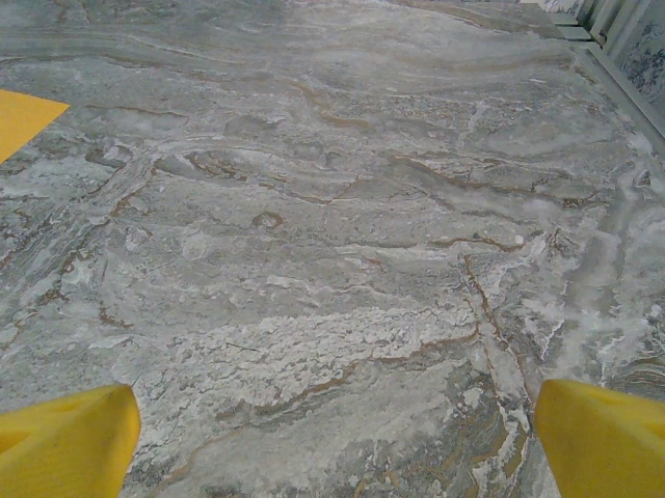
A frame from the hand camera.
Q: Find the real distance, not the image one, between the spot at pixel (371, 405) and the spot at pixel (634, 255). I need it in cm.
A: That's roughly 15 cm.
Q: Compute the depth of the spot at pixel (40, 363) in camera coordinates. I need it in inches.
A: 6 in or so.
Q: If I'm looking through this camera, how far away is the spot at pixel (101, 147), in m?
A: I'd estimate 0.23 m.
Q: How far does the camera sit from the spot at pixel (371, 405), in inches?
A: Depth: 6 in.
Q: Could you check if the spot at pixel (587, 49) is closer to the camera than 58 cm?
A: yes
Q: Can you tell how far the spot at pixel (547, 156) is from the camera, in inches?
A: Estimated at 9 in.
